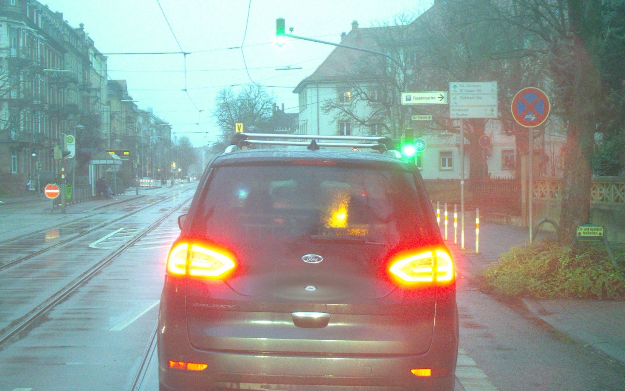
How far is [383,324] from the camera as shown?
20.0 ft

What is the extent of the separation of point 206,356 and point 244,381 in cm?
25

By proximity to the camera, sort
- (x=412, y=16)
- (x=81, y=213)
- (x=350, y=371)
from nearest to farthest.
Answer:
(x=350, y=371) < (x=412, y=16) < (x=81, y=213)

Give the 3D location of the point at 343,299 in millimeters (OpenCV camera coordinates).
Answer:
(181, 586, 6105)

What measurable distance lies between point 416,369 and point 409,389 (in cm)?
12

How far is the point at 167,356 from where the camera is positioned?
6181mm

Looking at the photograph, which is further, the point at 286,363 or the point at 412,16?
the point at 412,16

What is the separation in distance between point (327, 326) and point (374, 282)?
0.35m

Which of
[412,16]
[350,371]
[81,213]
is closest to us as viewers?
[350,371]

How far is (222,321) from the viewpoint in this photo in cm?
612

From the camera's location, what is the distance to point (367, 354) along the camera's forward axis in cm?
605

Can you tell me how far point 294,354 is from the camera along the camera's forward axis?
6.07 meters

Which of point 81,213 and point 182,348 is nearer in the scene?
point 182,348

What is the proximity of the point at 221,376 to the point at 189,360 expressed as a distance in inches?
8.0

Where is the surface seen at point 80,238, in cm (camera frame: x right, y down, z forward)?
(-964, 195, 4681)

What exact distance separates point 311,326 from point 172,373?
0.83 meters

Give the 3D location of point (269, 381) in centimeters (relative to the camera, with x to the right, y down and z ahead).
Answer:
(-22, 103, 609)

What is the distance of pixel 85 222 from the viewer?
4685cm

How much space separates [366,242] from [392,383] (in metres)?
0.78

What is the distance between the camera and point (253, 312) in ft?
20.2

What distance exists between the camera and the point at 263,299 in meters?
6.09

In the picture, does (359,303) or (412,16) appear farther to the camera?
(412,16)

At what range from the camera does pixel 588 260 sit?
14.5m
